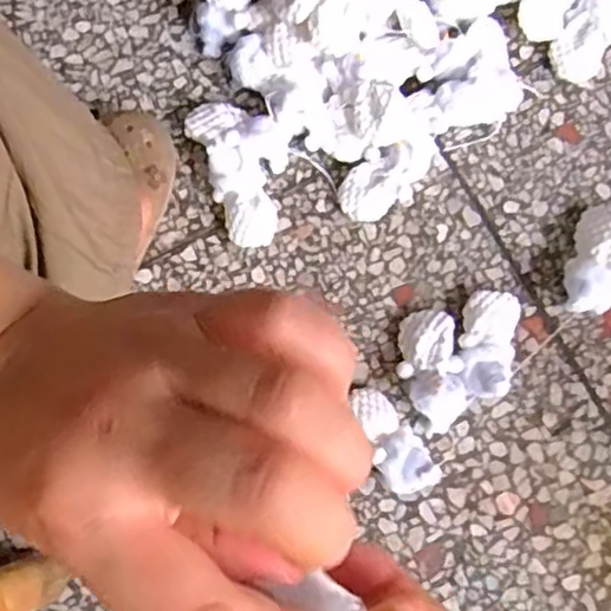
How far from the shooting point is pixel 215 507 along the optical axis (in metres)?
0.149

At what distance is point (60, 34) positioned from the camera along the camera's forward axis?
64.1 cm

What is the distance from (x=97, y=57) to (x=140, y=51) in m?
0.038

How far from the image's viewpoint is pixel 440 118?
608 millimetres

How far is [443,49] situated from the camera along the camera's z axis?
62.1 centimetres

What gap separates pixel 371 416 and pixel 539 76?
336 millimetres

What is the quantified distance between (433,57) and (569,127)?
0.134 metres

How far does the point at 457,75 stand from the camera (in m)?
0.620

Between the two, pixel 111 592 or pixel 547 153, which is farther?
pixel 547 153

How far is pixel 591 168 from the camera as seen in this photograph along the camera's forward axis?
638 millimetres

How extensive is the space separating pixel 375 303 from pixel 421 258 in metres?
0.054

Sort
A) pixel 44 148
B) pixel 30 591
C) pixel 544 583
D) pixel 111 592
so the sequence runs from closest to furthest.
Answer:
1. pixel 111 592
2. pixel 44 148
3. pixel 30 591
4. pixel 544 583

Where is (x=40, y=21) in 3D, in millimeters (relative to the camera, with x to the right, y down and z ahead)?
(-236, -253, 641)

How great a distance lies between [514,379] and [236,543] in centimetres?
44.6

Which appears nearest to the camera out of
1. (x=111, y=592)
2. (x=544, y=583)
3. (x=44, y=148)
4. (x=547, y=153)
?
(x=111, y=592)

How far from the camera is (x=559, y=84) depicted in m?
0.650

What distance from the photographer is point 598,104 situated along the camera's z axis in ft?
2.123

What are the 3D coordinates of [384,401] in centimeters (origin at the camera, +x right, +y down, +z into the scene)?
(6.1, 7.4, 58.2)

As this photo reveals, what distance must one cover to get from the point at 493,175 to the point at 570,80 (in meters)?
0.112

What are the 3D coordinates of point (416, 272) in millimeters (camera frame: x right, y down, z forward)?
(92, -28, 615)

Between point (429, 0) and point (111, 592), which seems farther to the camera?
point (429, 0)

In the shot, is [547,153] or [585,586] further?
[547,153]

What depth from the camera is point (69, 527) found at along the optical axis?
16.2 cm
